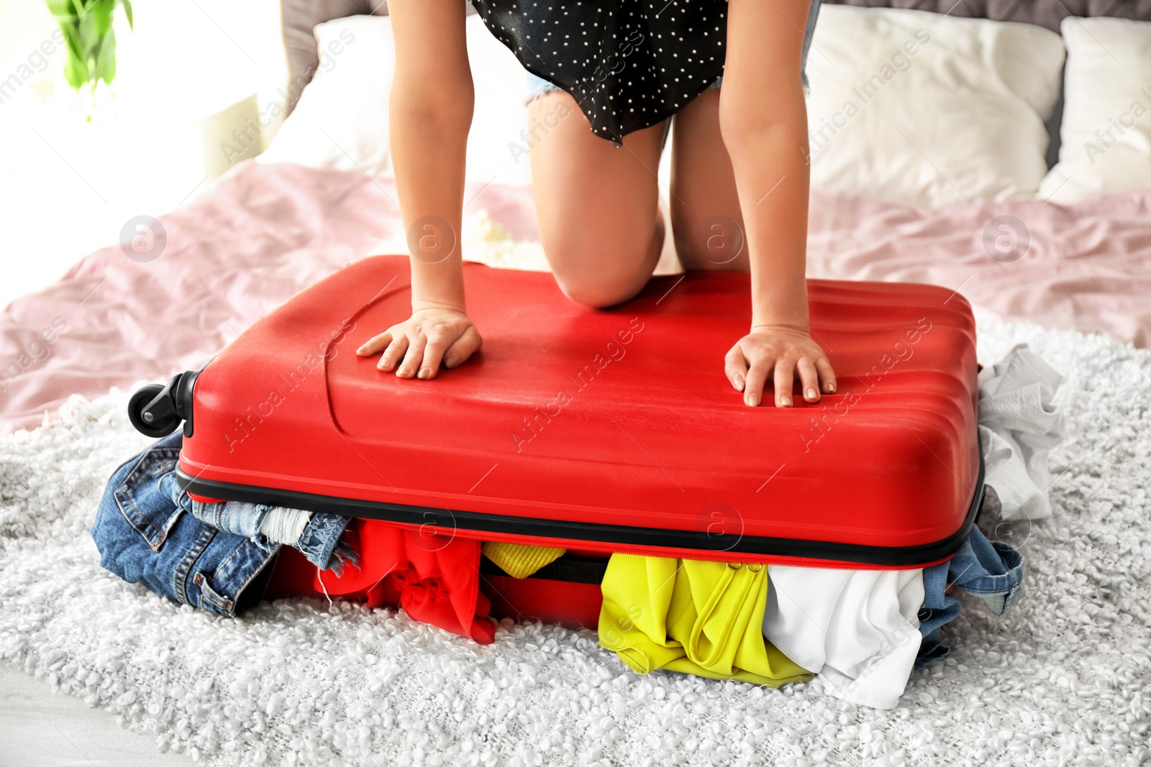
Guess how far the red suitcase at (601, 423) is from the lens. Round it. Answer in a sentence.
Relative to the camera, the red suitcase at (601, 423) sits at a depth of 108 centimetres.
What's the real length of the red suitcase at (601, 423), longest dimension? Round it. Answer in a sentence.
End to end, the red suitcase at (601, 423) spans about 66 centimetres.
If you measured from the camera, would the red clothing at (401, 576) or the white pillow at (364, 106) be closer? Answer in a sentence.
Comparing the red clothing at (401, 576) with the white pillow at (364, 106), the nearer to the camera is the red clothing.
